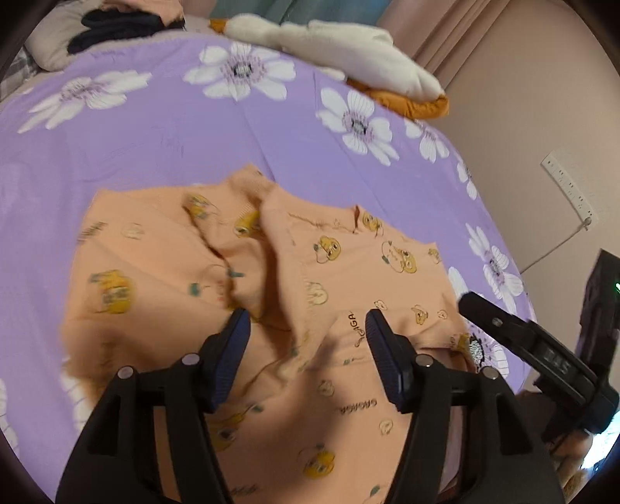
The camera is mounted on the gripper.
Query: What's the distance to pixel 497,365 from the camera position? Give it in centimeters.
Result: 23.5 cm
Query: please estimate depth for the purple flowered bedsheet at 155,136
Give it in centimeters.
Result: 20.3 cm
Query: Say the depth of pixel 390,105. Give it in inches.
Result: 22.2 in
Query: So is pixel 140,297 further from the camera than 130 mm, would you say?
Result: no
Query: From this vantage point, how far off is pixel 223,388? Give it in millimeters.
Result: 71 mm
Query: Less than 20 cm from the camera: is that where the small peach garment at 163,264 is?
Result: yes
